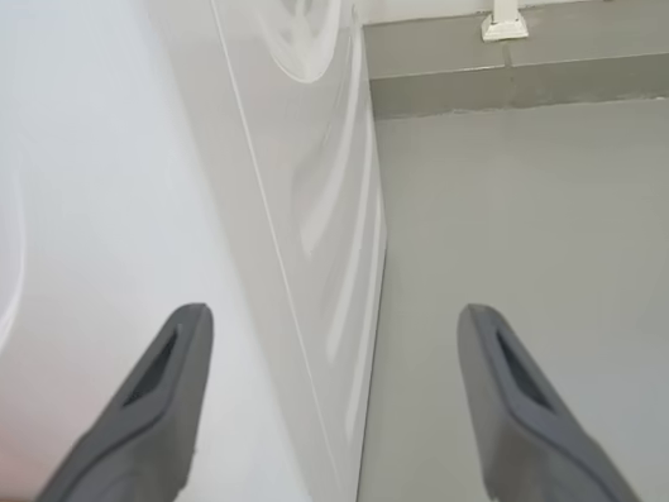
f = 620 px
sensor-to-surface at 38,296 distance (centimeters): 27.1
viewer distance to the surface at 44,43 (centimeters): 19.0
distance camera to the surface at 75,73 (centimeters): 19.6
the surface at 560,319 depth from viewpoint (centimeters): 62.3
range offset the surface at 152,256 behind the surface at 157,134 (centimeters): 3.9
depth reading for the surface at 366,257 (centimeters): 55.1
